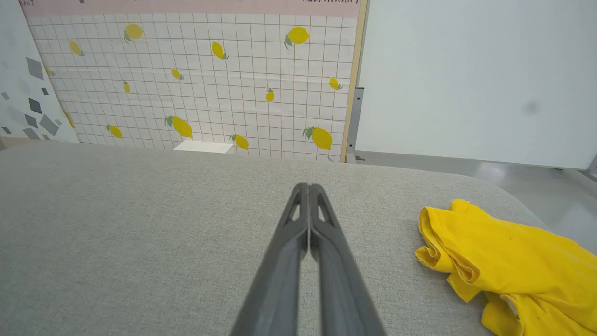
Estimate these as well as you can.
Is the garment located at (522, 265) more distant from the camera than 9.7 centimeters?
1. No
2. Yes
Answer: 2
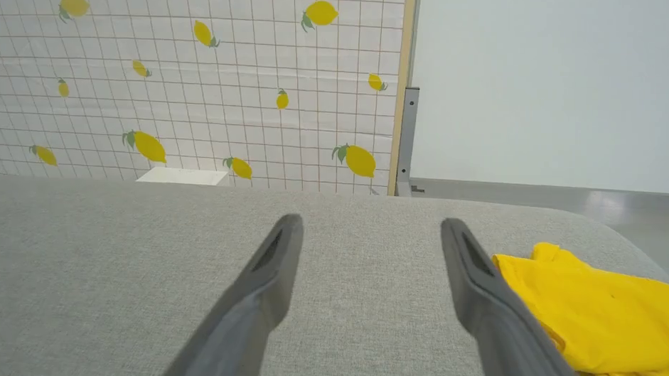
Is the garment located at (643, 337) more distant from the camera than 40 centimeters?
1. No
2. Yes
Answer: 1
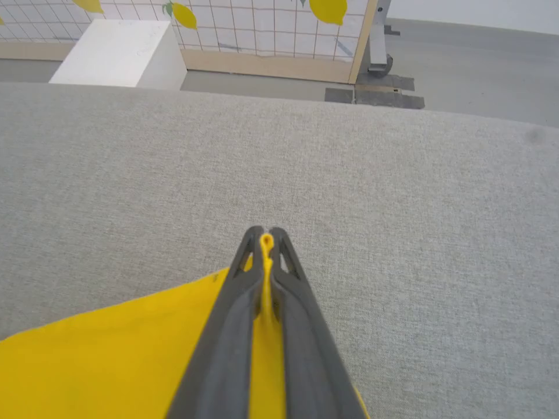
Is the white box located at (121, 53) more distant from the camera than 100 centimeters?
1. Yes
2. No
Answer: 2
